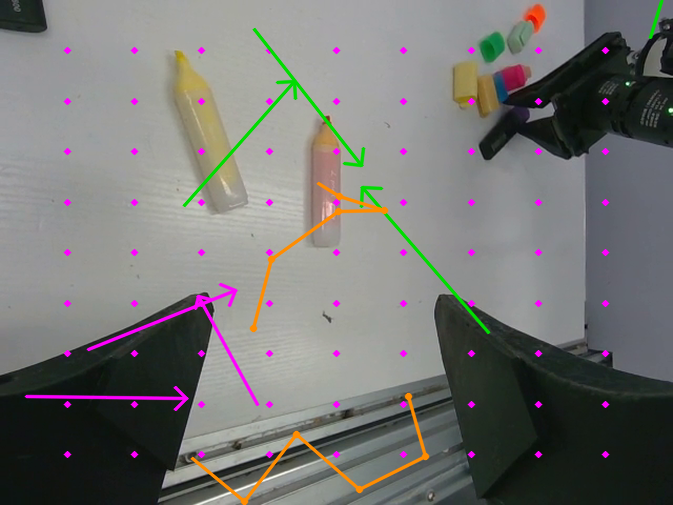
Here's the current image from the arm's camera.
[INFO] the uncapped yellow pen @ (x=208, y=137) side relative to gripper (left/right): Left
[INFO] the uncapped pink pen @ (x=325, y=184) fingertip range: 18.5cm
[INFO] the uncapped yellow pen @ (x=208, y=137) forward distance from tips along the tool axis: 14.1cm
